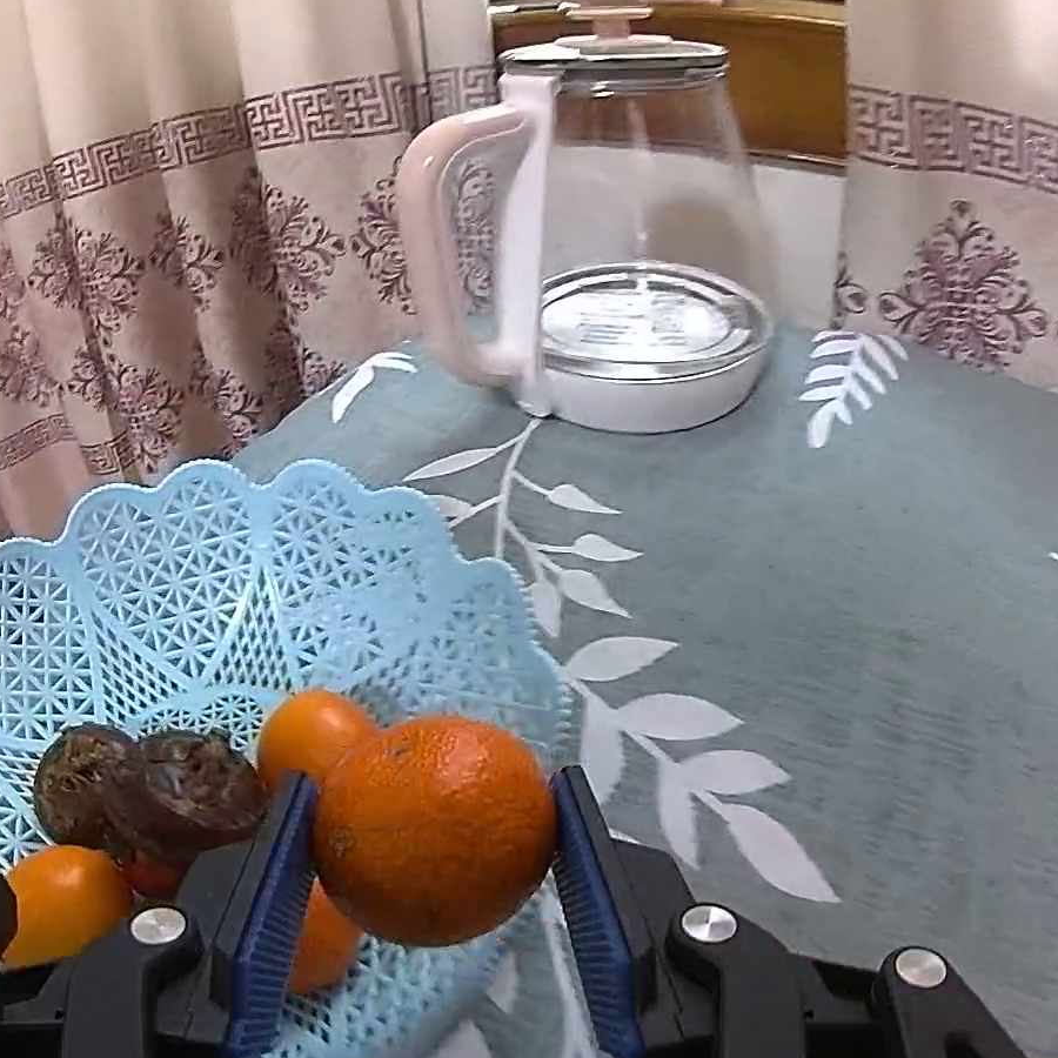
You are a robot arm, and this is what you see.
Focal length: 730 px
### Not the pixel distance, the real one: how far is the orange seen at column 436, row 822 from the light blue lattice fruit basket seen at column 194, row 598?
17.8 centimeters

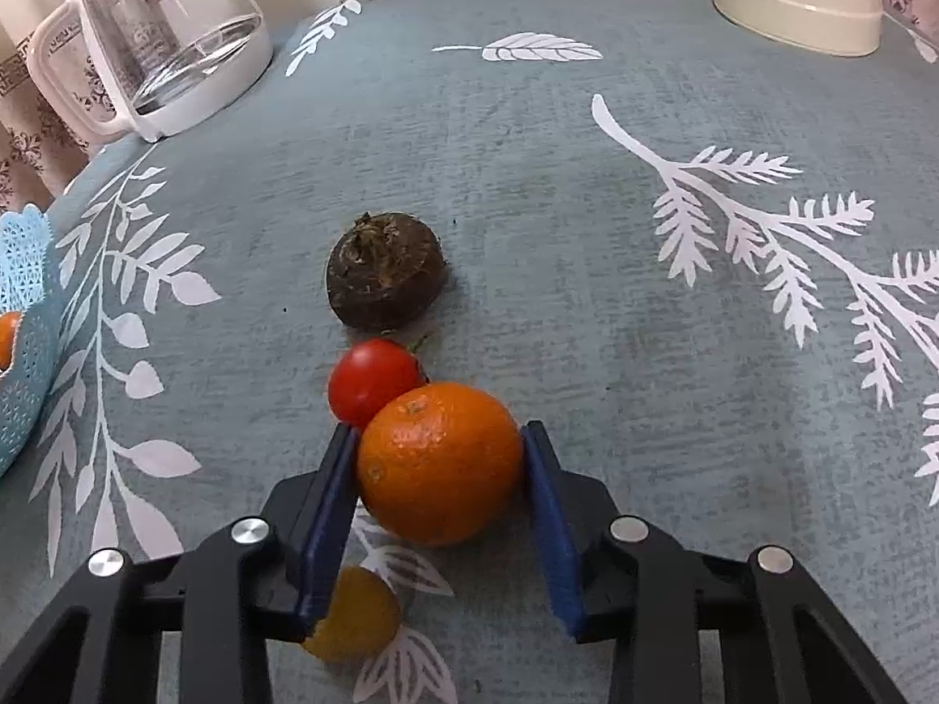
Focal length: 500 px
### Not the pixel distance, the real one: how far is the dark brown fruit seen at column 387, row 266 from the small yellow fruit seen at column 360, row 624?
10.5 centimeters

